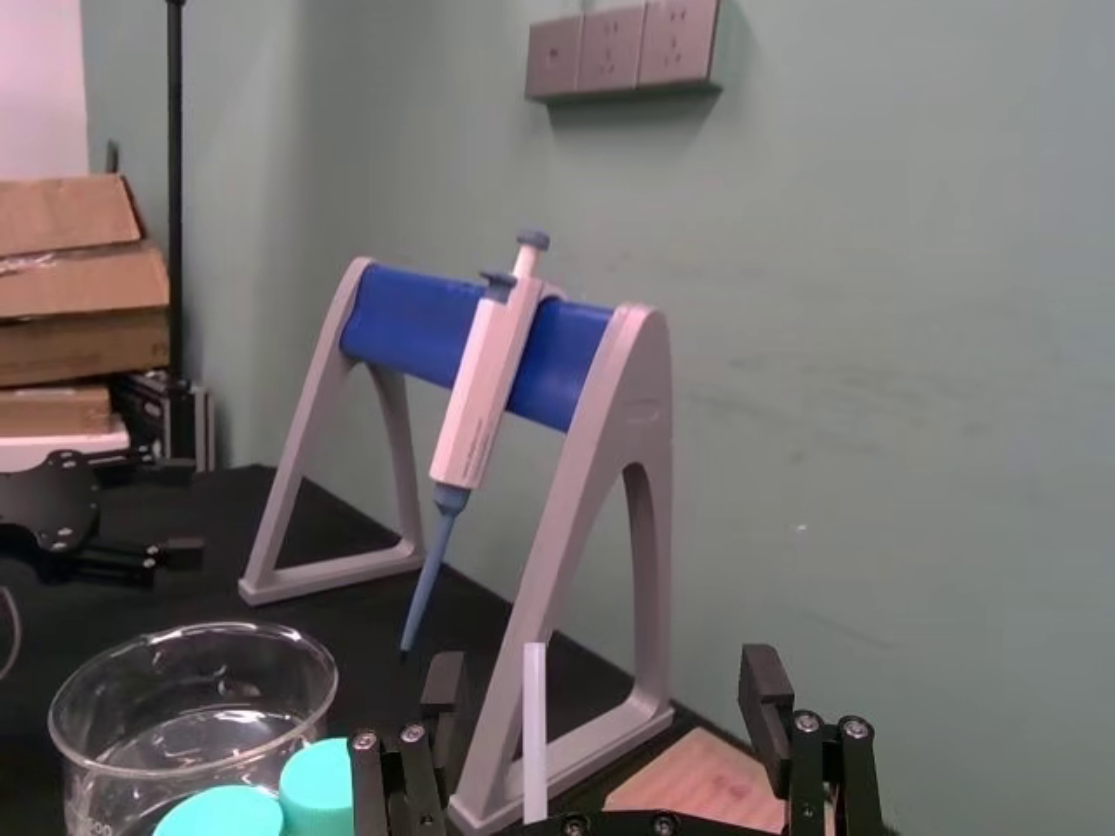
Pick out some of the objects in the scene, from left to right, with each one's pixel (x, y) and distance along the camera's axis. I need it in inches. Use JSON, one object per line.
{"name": "cardboard box", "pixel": [82, 293], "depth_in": 60.0}
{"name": "cardboard box", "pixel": [84, 408], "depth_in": 60.9}
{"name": "glass beaker", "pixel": [148, 723], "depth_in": 10.7}
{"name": "turquoise cap", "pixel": [316, 782], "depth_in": 8.3}
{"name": "white and blue pipette", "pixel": [502, 319], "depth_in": 14.4}
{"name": "white plastic strip", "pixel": [533, 655], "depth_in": 8.1}
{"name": "wall power socket", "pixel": [655, 44], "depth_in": 28.3}
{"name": "wooden block", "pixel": [704, 775], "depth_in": 13.3}

